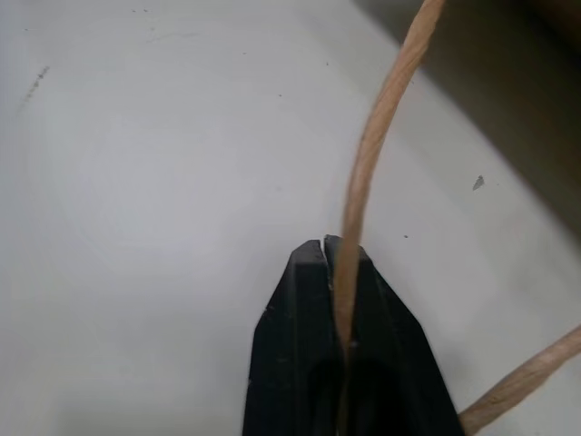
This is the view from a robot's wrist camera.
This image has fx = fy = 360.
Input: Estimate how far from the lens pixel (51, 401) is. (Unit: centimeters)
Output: 8.7 cm.
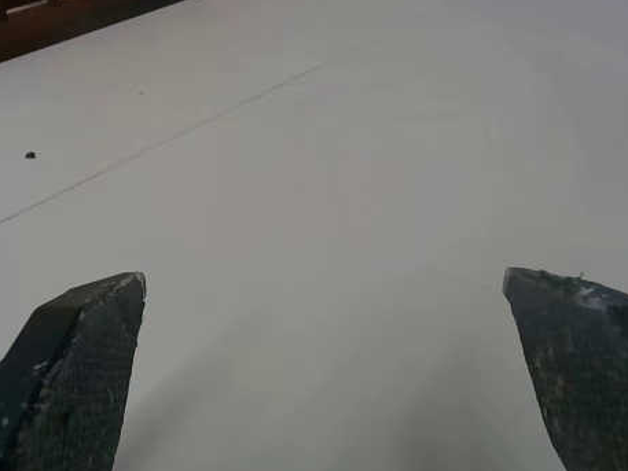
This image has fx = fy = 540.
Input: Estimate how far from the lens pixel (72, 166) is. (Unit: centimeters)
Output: 22.9 cm.
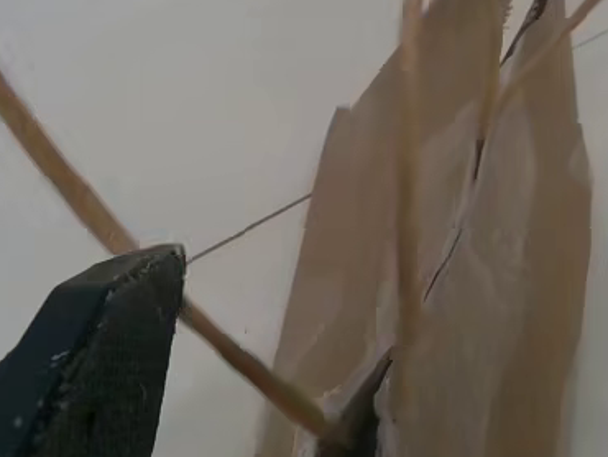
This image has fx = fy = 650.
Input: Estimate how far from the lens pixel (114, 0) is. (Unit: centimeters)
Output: 37.7 cm.
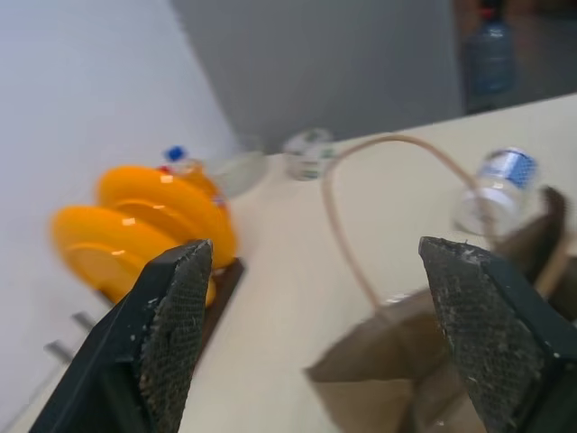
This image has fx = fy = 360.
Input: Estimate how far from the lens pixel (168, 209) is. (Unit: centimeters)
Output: 37.7 cm.
